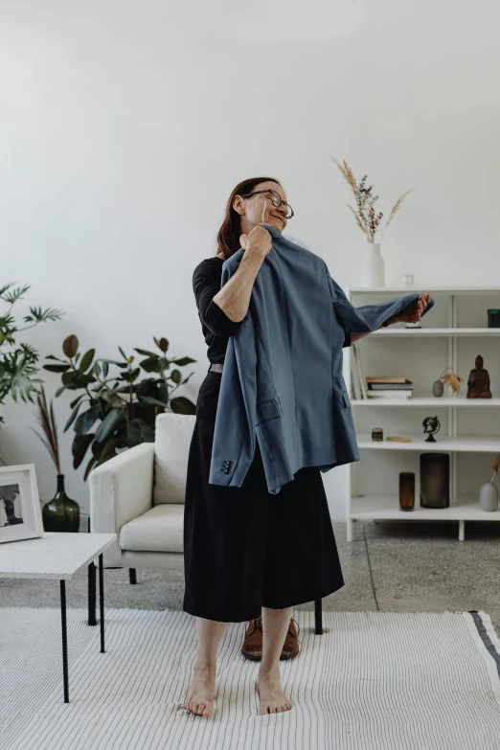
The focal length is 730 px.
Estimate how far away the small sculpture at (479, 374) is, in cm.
387.7
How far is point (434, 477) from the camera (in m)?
3.883
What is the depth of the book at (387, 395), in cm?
390.6
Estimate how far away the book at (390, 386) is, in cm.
391.4
